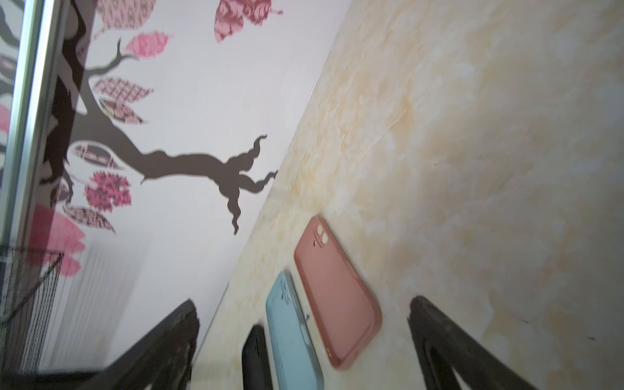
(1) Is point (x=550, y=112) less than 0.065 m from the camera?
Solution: no
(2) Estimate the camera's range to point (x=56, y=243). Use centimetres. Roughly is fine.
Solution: 45 cm
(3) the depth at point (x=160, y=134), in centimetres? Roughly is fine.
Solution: 45 cm
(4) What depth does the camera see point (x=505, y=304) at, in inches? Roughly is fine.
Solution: 5 in
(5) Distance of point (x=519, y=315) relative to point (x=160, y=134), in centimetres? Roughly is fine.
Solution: 55 cm
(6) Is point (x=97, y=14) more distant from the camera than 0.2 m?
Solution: yes
